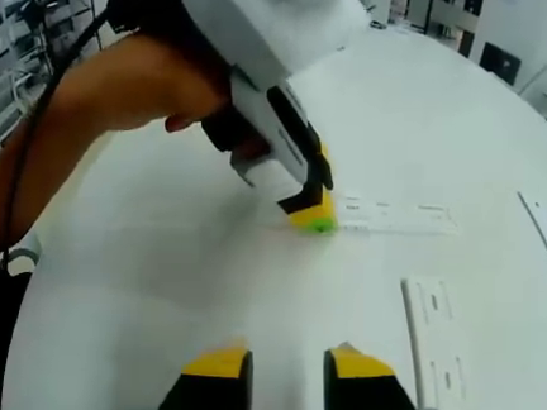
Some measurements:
Could you work out the distance between the spot at 460,372 and the spot at 267,185, in cm? -> Roughly 18.7 centimetres in a straight line.
What's the z-distance of the spot at 255,371 from the camera, in cm? -> Somewhere near 14.2 centimetres.
Is the spot at 226,175 more in the foreground than the spot at 232,318? (yes/no) -> No.
